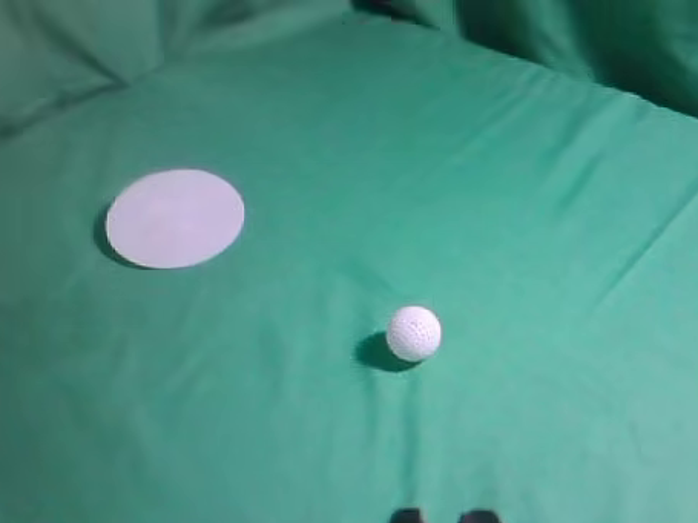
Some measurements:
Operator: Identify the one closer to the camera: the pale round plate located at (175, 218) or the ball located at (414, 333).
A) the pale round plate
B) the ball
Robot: B
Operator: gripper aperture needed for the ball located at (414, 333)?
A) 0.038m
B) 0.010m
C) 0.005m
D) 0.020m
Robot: A
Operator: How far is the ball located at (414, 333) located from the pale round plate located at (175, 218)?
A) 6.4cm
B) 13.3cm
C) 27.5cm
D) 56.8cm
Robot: C
